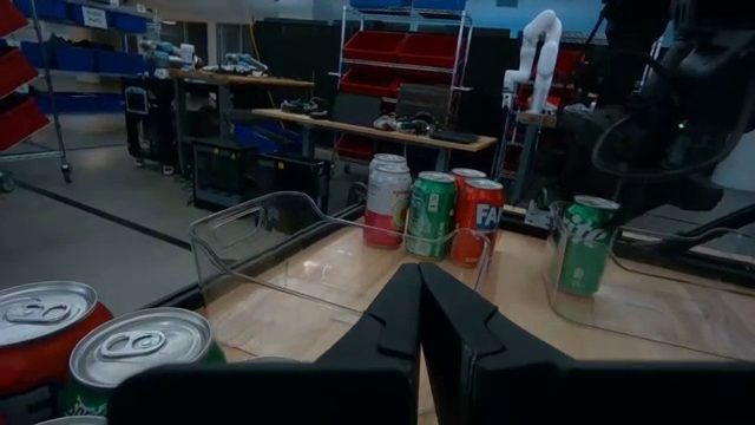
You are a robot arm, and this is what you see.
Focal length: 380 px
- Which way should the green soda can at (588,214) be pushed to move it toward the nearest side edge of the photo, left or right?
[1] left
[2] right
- [2] right
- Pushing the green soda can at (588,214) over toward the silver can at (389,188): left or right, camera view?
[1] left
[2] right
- [1] left
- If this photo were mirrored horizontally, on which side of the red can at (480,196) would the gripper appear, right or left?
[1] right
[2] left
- [1] right
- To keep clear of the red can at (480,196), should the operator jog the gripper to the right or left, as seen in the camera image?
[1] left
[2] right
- [1] left
